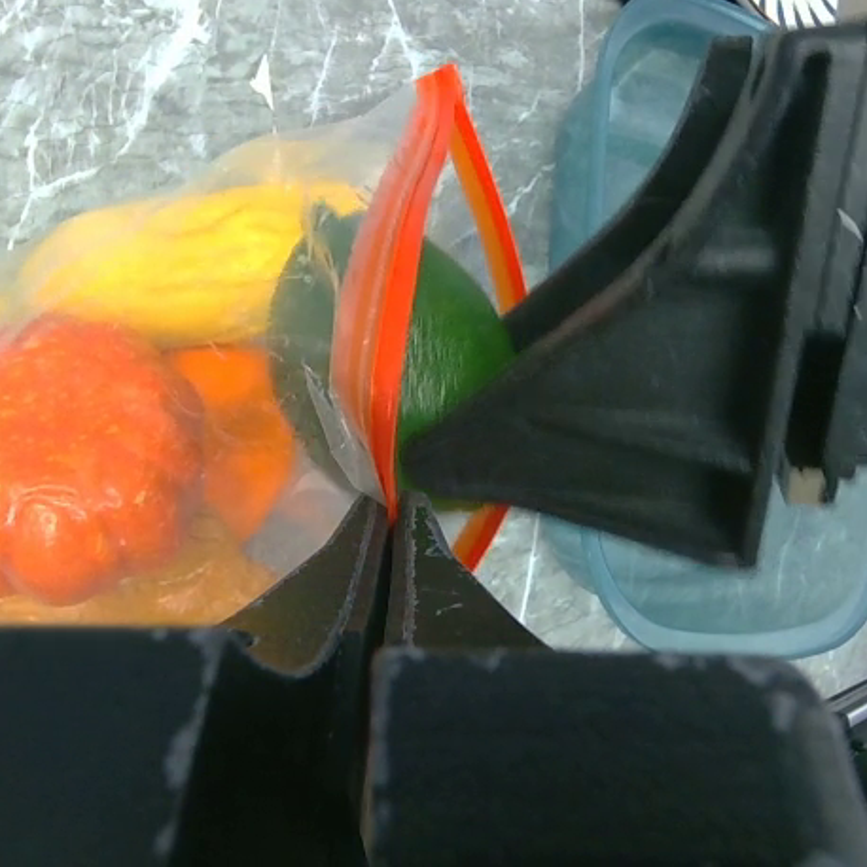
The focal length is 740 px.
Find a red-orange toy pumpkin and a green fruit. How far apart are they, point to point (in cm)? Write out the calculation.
Red-orange toy pumpkin: at (38, 468), depth ≈ 19.0 cm
Green fruit: at (459, 347), depth ≈ 17.7 cm
Gap across the image ≈ 11.2 cm
Depth gap = 19.0 − 17.7 = 1.3 cm
Total distance = √(gap across the image² + depth gap²) = √(11.2² + 1.3²) = 11.3 cm
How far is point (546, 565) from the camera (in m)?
0.425
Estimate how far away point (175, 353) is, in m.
0.226
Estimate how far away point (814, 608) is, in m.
0.449
